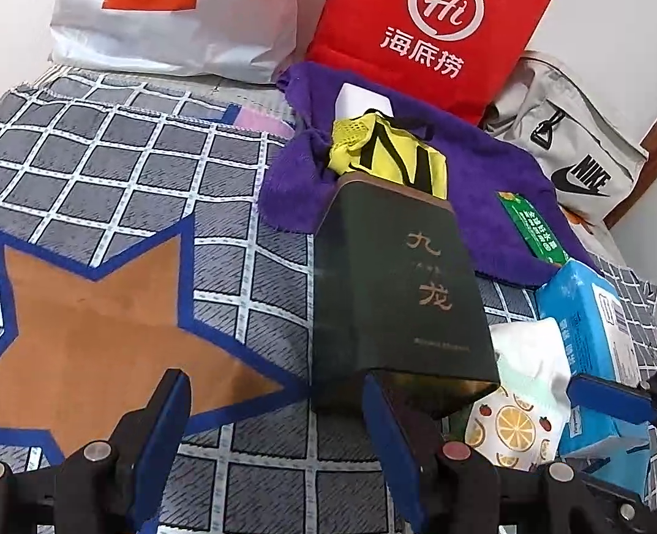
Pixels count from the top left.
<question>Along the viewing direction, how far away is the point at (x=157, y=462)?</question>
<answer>It's roughly 7 cm from the lens.</answer>
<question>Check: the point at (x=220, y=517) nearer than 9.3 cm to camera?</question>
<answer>No</answer>
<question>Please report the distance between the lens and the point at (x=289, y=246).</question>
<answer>24 cm from the camera.</answer>
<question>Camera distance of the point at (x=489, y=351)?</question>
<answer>The camera is 17 cm from the point at (x=489, y=351).</answer>
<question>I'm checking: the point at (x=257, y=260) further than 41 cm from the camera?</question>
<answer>No</answer>
